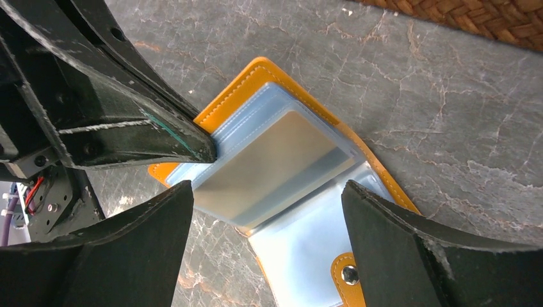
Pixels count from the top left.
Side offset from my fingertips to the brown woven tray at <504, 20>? 4.5 in to the right.
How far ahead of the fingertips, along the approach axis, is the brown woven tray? 2.1 in.
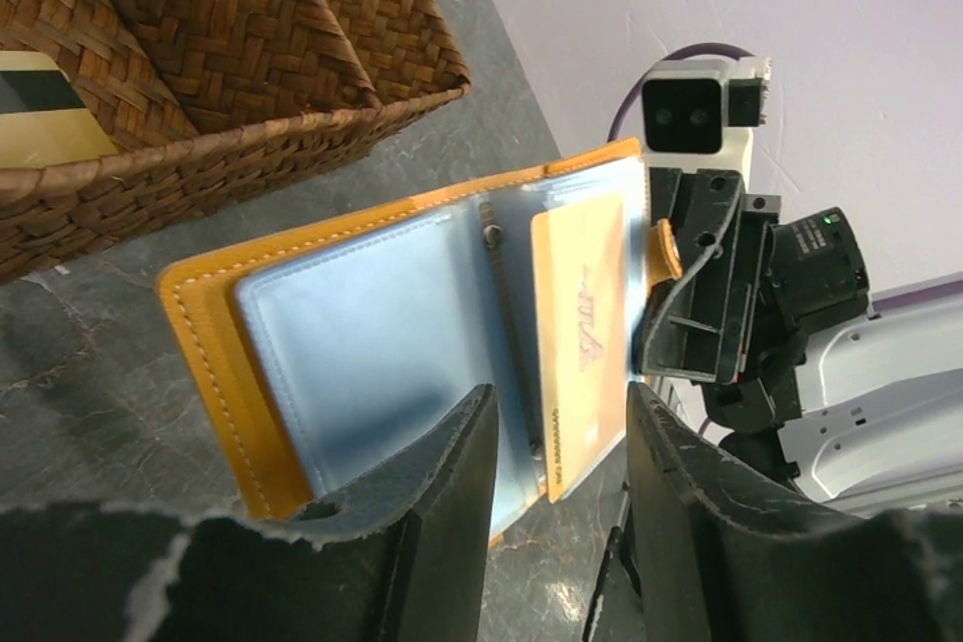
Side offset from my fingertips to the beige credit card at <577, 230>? 0.2 in to the right.
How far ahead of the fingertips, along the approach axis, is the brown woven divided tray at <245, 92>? 5.1 in.
